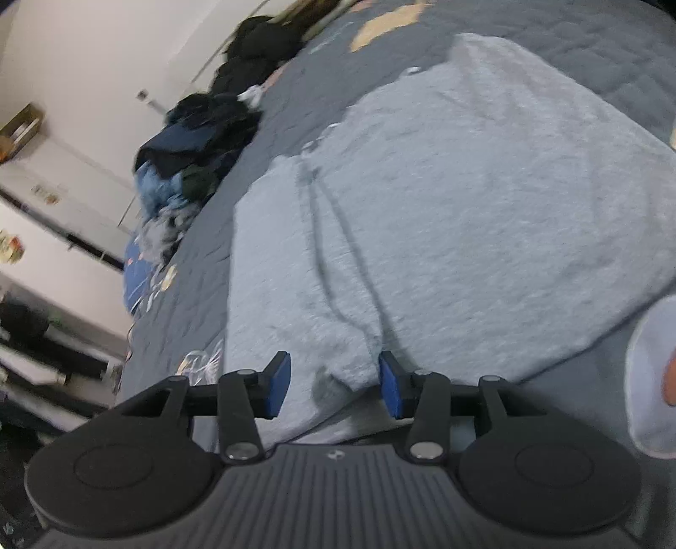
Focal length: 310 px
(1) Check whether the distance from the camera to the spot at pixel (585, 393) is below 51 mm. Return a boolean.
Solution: False
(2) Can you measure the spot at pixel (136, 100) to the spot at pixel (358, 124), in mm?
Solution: 2109
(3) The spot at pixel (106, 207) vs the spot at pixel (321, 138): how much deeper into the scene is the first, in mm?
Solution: 1506
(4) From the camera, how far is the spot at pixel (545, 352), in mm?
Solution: 108
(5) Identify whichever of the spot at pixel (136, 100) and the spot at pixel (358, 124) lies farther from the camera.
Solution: spot at pixel (136, 100)
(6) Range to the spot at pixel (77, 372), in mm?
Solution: 1529
